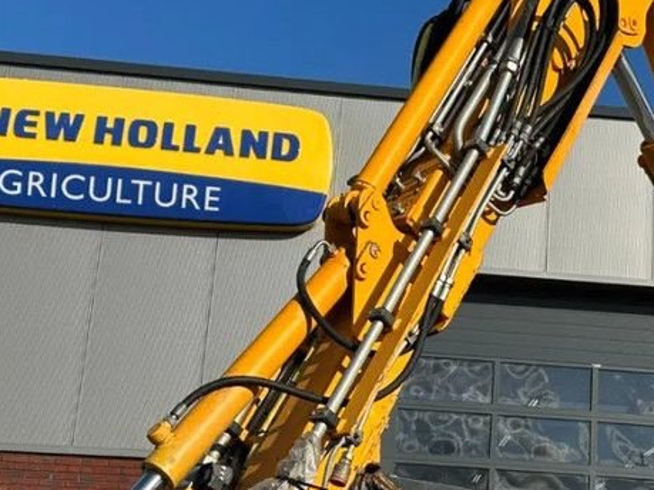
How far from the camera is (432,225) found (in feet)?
12.7

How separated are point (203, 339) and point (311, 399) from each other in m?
7.45

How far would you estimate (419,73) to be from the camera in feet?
15.4

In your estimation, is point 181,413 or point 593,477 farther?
point 593,477

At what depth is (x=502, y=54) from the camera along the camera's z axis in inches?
167

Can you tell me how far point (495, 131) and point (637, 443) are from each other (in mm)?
7580

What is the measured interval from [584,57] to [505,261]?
677 centimetres

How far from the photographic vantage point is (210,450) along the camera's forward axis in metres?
3.61

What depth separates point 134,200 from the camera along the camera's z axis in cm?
1120

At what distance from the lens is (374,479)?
422 cm

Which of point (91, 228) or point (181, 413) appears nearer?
point (181, 413)

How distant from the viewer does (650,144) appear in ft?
17.5

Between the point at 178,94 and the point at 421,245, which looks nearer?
the point at 421,245

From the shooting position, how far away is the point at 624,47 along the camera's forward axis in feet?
15.9

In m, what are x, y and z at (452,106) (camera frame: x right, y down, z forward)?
(0.45, -0.50, 4.23)

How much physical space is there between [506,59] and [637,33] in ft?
3.15

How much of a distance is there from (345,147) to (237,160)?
106 cm

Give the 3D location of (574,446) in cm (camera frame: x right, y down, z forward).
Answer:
(236, 193, 1103)

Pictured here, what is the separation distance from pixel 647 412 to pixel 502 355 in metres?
1.53

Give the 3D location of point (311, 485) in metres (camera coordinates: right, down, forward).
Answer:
(-0.05, 0.71, 3.48)

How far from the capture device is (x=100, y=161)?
11.3 metres
